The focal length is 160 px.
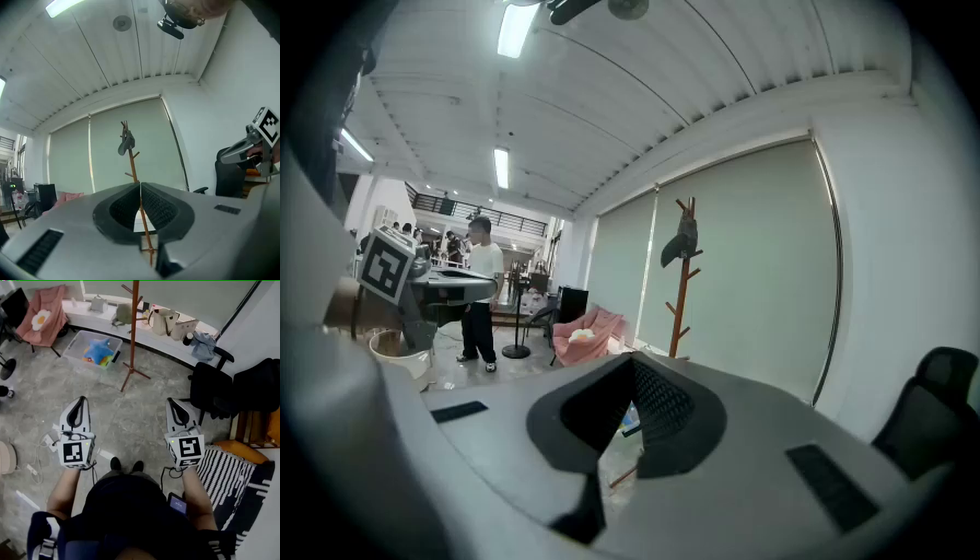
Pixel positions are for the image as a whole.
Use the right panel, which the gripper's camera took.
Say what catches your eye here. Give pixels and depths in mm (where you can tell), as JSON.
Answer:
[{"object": "person", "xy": [486, 259]}, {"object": "stand", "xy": [679, 310], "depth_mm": 781}]

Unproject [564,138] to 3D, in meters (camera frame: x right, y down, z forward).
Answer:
(-0.888, -1.832, 1.753)

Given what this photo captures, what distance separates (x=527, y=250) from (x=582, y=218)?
2.617 metres

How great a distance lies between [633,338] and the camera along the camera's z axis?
209.8 cm

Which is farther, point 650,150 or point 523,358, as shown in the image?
point 523,358

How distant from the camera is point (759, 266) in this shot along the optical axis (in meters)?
1.070

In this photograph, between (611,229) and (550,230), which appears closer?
(611,229)

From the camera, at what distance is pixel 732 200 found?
1.268 meters

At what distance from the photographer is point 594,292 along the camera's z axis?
3214 millimetres

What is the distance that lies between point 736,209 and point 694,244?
0.917m

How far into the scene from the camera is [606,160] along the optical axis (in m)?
2.177

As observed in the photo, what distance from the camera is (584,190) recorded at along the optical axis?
3.178 metres

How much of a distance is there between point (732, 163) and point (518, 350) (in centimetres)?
369.7

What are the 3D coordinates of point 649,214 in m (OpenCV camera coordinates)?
(0.270, -0.826, 2.175)

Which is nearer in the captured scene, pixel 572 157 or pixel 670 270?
pixel 670 270

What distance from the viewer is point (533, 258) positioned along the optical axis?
510.6 cm

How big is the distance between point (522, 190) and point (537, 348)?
3417mm

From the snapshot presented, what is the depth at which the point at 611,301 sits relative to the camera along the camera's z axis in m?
2.652
